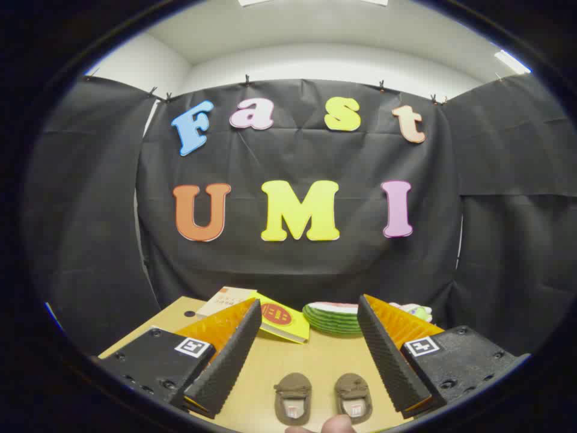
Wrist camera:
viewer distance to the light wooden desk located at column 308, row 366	43 cm
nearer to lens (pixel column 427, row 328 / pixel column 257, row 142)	pixel column 427, row 328
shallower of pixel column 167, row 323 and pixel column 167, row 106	pixel column 167, row 323
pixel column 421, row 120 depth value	85 cm
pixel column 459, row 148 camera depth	78 cm
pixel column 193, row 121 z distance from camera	95 cm
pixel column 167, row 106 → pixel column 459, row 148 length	193 cm
